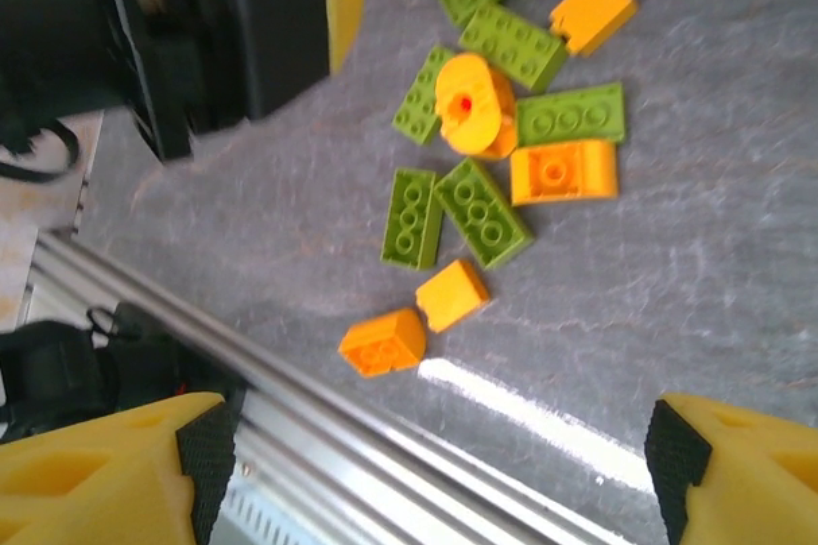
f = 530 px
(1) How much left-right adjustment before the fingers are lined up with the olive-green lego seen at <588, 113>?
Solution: Right 8.8 cm
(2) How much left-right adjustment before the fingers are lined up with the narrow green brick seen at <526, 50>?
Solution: Right 5.4 cm
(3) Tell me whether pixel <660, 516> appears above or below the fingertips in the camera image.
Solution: Below
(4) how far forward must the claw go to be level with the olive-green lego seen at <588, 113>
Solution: 23.4 cm
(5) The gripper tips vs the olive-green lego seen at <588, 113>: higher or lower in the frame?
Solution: Lower
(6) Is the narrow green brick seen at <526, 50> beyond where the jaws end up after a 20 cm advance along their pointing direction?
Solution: Yes
